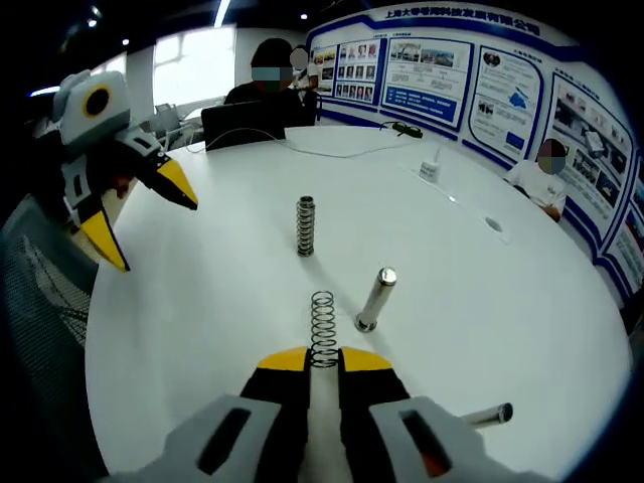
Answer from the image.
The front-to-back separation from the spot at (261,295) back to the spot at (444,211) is 13.7 centimetres.
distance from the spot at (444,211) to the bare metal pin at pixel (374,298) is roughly 25.7 centimetres
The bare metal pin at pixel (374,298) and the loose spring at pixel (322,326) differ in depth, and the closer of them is the bare metal pin.
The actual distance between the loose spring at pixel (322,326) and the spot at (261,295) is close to 5.6 centimetres.
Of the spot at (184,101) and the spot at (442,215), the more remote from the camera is the spot at (184,101).
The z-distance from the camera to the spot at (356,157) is 44.2 centimetres.
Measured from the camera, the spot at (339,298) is 16.8 centimetres away.
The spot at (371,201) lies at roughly 29.2 centimetres from the camera.
